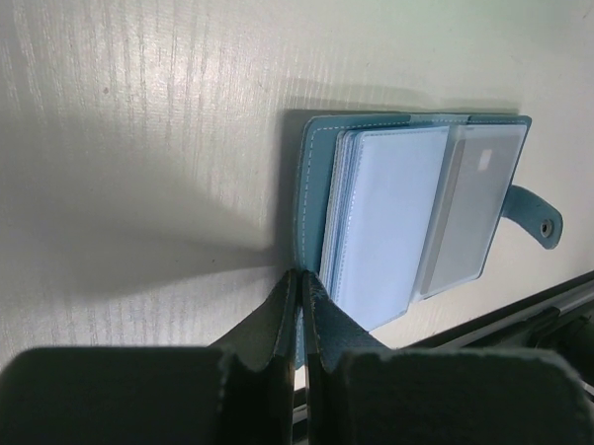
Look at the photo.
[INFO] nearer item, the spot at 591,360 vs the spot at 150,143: spot at 150,143
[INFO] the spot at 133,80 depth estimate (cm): 10
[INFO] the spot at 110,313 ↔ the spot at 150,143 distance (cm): 5
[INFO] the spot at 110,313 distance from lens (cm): 12
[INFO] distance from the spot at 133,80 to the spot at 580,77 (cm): 26
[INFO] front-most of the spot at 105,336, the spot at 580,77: spot at 105,336
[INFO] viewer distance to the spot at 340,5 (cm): 12
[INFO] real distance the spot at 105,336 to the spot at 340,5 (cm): 13
